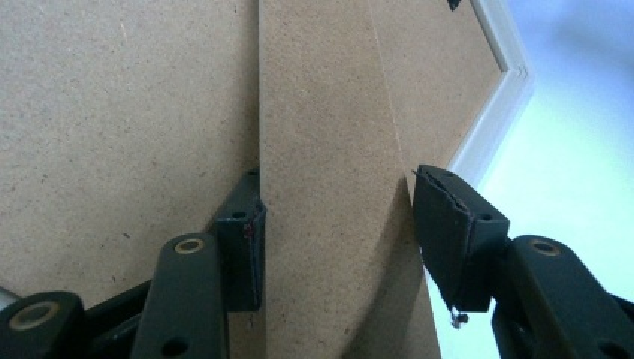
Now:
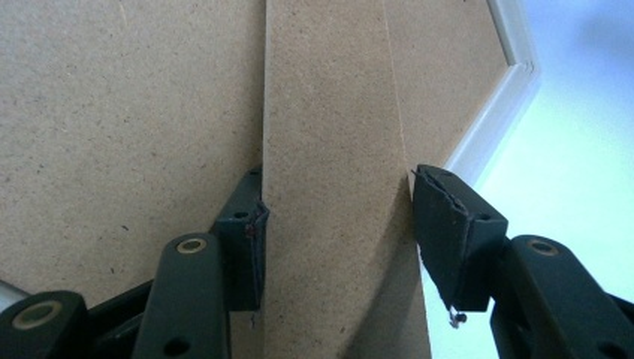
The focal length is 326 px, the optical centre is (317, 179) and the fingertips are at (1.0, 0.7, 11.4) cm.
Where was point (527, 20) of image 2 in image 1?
[515, 26]
